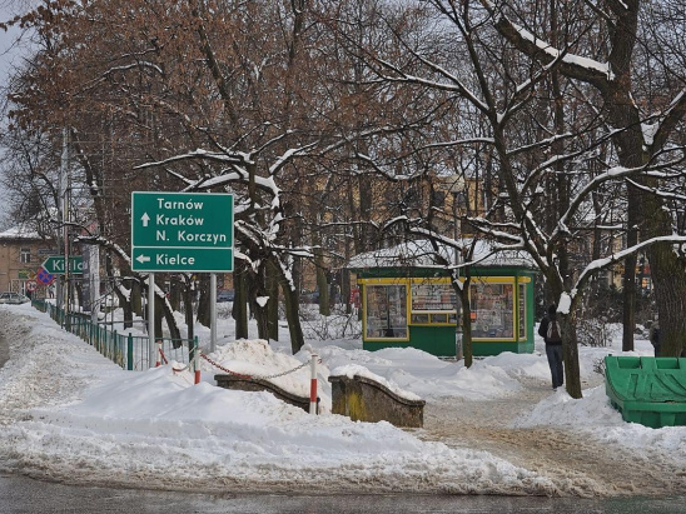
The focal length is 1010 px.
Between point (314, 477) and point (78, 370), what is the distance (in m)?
14.5

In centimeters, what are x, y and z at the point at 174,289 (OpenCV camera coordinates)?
(-879, 170, 5313)

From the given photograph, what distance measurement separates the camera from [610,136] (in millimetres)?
15883

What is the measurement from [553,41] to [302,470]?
29.7 feet

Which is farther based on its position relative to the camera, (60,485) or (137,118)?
(137,118)

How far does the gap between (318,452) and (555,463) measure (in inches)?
99.8

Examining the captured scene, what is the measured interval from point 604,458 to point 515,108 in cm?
630

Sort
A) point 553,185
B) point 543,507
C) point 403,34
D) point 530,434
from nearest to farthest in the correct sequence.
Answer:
point 543,507
point 530,434
point 403,34
point 553,185

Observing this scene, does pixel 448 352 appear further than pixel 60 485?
Yes

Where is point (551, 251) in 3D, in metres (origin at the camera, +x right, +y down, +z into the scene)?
(3.54, -0.09, 17.16)

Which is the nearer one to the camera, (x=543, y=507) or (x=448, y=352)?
(x=543, y=507)

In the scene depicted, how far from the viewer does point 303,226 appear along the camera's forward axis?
26600mm

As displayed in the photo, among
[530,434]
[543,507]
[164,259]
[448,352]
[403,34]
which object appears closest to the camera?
[543,507]

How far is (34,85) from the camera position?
24.7 metres

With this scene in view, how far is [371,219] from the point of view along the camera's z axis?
83.4 feet

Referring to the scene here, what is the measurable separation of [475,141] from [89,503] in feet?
30.7

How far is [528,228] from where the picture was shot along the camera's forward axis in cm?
1714

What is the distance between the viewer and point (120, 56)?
23.1 m

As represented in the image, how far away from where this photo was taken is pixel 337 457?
10573mm

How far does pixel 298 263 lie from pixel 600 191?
877 inches

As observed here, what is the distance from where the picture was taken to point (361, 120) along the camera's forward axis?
19.8 metres

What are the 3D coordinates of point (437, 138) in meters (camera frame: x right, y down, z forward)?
(2.04, -2.56, 21.83)

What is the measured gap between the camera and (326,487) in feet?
31.5
